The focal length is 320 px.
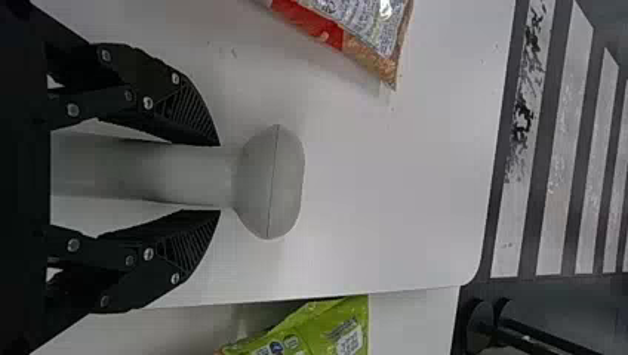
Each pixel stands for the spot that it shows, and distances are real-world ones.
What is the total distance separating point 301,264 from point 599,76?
4047 millimetres

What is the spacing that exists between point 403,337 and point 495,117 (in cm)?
31.7

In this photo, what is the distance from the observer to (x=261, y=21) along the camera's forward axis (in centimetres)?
23.1

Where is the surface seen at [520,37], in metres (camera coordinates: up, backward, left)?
(0.906, -2.082, -1.316)

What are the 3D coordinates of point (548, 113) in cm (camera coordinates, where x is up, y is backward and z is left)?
(48.1, -242.9, -174.9)

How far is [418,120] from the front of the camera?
342mm

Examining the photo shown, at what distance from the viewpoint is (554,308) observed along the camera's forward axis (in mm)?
2759

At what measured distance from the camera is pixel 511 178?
2127 millimetres

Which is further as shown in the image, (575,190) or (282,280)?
(575,190)

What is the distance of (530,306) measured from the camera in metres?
2.465

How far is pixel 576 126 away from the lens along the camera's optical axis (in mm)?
2813

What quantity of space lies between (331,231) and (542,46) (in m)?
2.755

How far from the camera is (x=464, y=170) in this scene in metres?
0.402

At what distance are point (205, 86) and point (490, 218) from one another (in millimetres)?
2150

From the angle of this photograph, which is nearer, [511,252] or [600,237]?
[511,252]

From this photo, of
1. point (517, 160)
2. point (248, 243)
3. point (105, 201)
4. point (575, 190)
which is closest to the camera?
point (105, 201)

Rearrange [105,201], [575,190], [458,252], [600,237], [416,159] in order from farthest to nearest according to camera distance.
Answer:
[600,237] > [575,190] > [458,252] > [416,159] > [105,201]

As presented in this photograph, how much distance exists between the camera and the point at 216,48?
0.214m

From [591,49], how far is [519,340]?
9.051 ft

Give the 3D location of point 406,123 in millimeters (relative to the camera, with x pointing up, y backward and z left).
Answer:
(54, -331, -90)

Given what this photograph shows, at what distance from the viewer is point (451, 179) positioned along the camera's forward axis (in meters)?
0.385

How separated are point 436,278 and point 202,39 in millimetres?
346

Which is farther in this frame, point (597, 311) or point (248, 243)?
point (597, 311)
